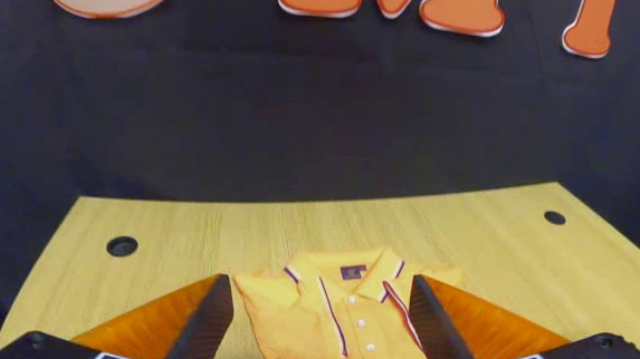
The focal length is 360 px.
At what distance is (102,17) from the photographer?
16.18 inches

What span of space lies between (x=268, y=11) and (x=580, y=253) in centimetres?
73.6

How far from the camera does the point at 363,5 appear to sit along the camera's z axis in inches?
18.18

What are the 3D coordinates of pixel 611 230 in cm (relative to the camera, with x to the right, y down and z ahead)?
(64.8, 15.7, 59.8)

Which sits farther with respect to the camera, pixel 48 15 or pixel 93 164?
pixel 93 164

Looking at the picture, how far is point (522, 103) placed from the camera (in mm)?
601

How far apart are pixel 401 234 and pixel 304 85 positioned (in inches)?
13.59

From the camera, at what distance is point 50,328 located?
0.36 m

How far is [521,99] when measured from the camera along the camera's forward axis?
595 millimetres

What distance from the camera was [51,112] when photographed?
19.13 inches

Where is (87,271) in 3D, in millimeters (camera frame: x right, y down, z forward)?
(-378, 186, 484)

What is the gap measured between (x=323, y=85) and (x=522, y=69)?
0.37 m

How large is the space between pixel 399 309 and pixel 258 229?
0.977 ft

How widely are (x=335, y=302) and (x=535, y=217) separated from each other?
48.2 centimetres

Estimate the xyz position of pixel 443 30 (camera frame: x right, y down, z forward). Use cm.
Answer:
(20.1, -26.5, 50.0)

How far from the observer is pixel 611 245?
0.55m

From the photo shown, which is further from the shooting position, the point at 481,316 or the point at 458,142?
the point at 458,142

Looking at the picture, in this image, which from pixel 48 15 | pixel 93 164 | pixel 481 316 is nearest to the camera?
pixel 481 316

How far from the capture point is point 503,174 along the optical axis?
2.376ft

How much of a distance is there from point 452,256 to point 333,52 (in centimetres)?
43.5

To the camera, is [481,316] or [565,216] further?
[565,216]

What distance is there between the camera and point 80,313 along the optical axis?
15.89 inches

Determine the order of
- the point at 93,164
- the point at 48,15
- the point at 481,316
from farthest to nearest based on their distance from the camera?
the point at 93,164 → the point at 48,15 → the point at 481,316
